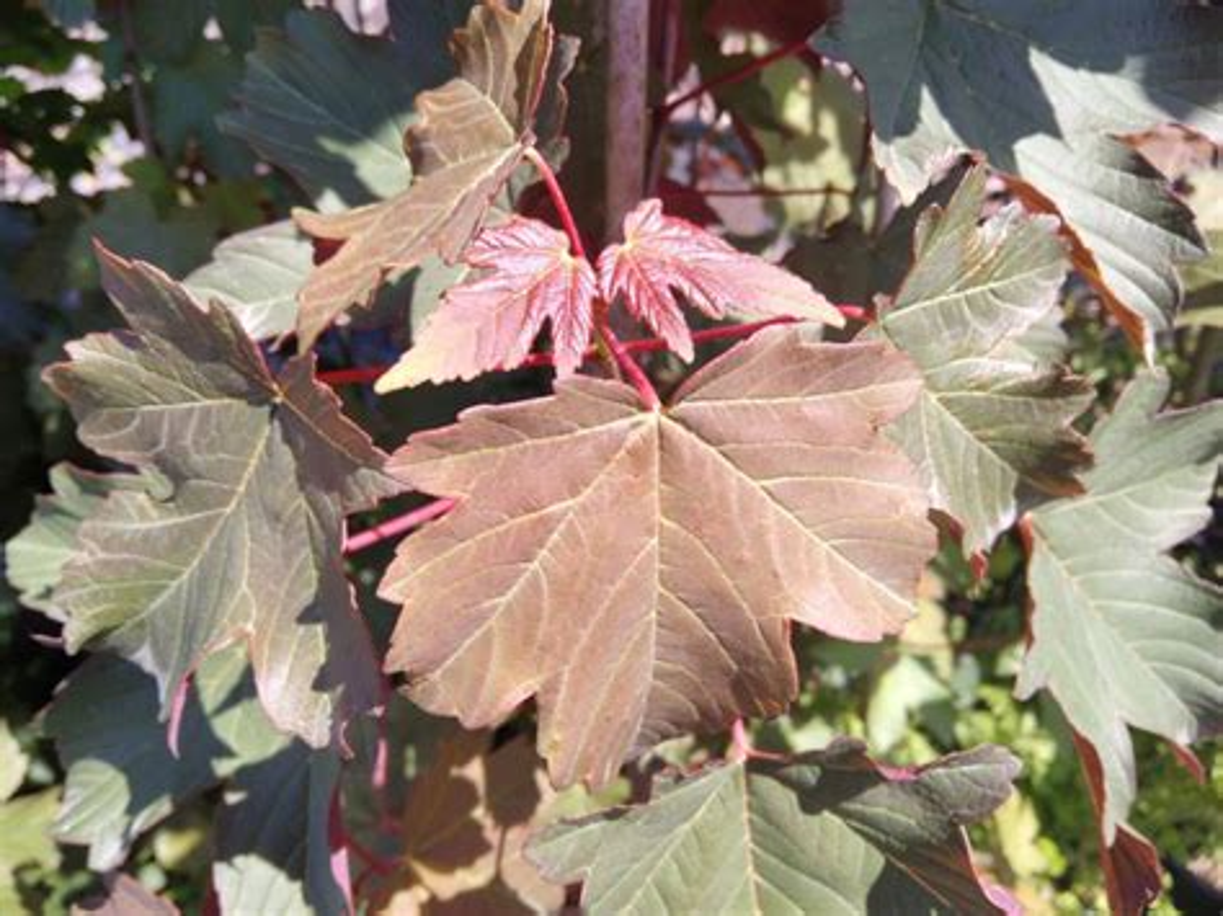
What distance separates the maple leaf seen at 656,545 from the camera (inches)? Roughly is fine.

15 inches

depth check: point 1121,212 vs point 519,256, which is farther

point 1121,212

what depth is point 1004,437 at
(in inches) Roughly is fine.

16 inches

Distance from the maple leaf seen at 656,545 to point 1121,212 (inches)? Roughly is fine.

6 inches

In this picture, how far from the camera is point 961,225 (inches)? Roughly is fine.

16 inches

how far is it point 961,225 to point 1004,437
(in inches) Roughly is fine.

2 inches

